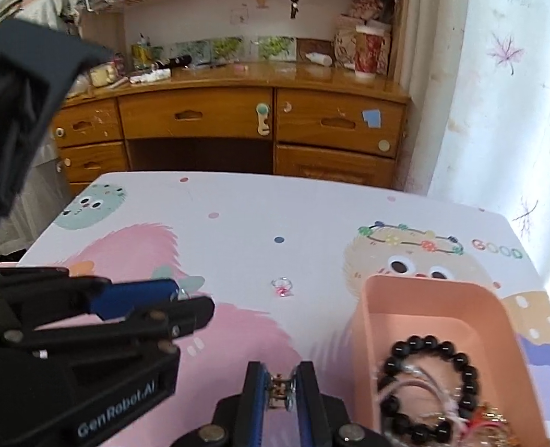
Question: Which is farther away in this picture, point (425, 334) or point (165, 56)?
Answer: point (165, 56)

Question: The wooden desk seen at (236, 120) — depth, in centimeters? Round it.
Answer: ~86 cm

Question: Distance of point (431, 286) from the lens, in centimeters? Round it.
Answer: ~23 cm

